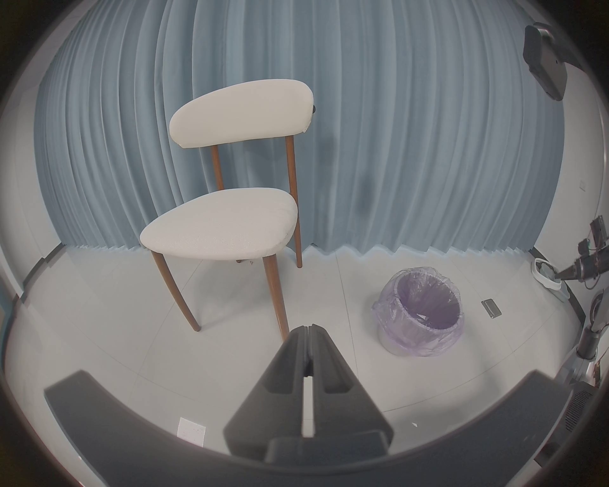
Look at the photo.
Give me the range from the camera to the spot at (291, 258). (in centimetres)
about 91.2 centimetres
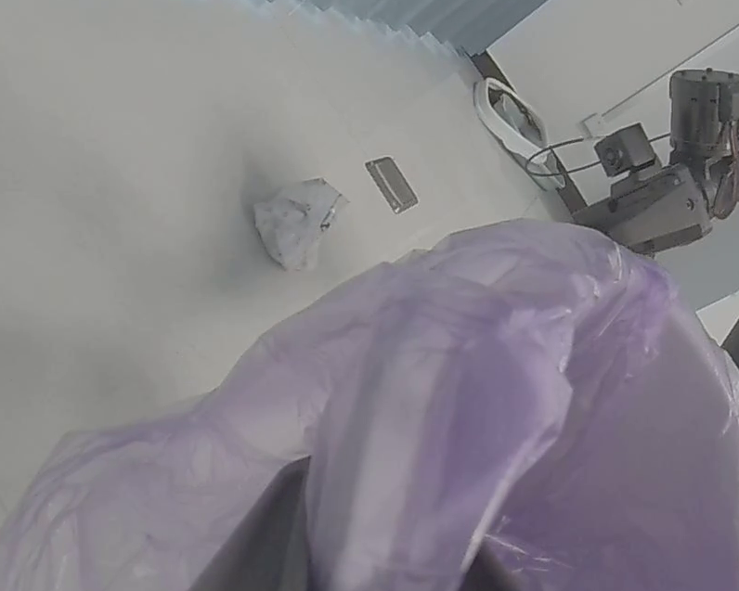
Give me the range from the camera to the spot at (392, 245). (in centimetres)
about 87.6 centimetres
